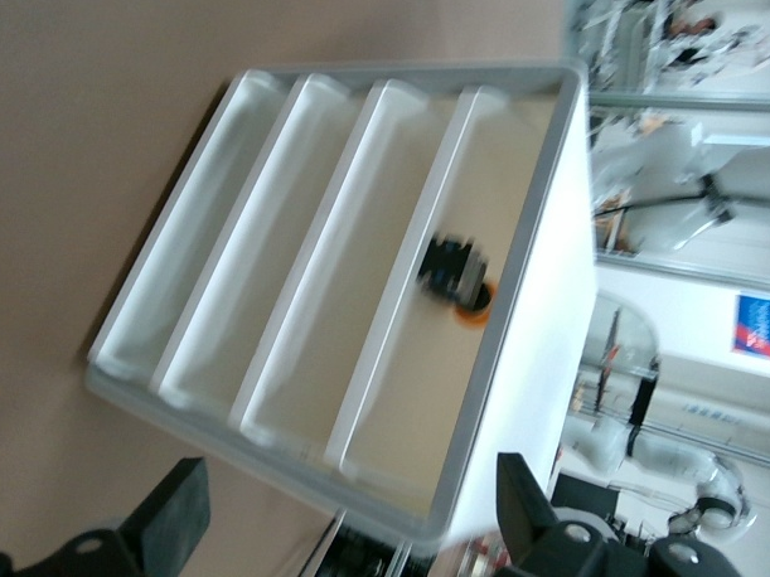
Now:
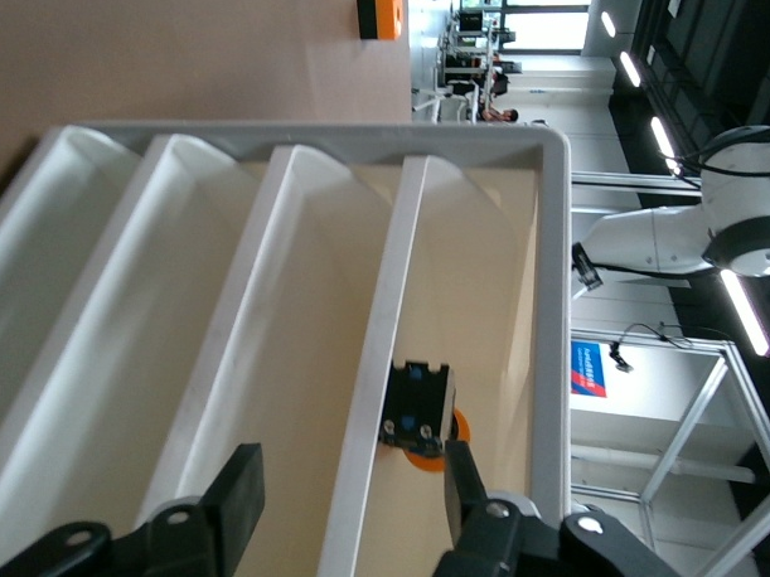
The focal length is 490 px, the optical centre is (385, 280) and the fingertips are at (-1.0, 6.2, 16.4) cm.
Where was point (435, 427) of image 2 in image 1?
[455, 284]
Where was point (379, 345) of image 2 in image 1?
[419, 223]
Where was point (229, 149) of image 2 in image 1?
[346, 83]
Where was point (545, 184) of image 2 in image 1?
[556, 111]
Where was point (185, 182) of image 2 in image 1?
[316, 109]
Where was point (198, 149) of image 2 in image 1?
[325, 84]
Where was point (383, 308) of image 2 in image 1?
[426, 199]
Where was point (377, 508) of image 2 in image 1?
[427, 344]
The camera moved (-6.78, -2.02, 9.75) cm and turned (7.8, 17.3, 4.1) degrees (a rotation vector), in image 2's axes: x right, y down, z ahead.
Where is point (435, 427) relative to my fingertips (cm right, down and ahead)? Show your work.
In image 1: (455, 284)
Lens distortion: small
Corrected for the turn = (455, 284) rotated by (-7.8, -17.3, -4.1) degrees = (308, 352)
Parallax in x = 308 − 435 = -127 px
Pixels from centre = 308 − 385 = -77 px
Depth = (focal length × move right − pixels from centre × move ahead) ÷ parallax = (490 × (-6.78) − (-77) × 9.75) ÷ (-127) = (-3322.2 − (-750.75)) ÷ (-127) = -2571.45 ÷ (-127) = 20.2 cm
Right of the camera = (x − centre x) × depth ÷ focal length = (435 − 385) × 20.2 ÷ 490 = 2.1 cm
Down from the camera = (y − centre y) × depth ÷ focal length = (427 − 280) × 20.2 ÷ 490 = 6.1 cm
From the fingertips = (right, down, depth) − fingertips = (2.1, 6.1, 20.2) − (-1.0, 6.2, 16.4) = (3.1, -0.1, 3.8) cm
Between the fingers? no
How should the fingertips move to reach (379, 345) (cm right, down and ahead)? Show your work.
In image 1: (419, 223)
Lens distortion: small
Corrected for the turn = (419, 223) rotated by (-7.8, -17.3, -4.1) degrees = (267, 293)
Parallax in x = 267 − 379 = -112 px
Pixels from centre = 267 − 385 = -118 px
Depth = (focal length × move right − pixels from centre × move ahead) ÷ parallax = (490 × (-6.78) − (-118) × 9.75) ÷ (-112) = (-3322.2 − (-1150.5)) ÷ (-112) = -2171.7 ÷ (-112) = 19.4 cm
Right of the camera = (x − centre x) × depth ÷ focal length = (379 − 385) × 19.4 ÷ 490 = -0.2 cm
Down from the camera = (y − centre y) × depth ÷ focal length = (345 − 280) × 19.4 ÷ 490 = 2.6 cm
From the fingertips = (right, down, depth) − fingertips = (-0.2, 2.6, 19.4) − (-1.0, 6.2, 16.4) = (0.8, -3.6, 3.0) cm
Between the fingers? no
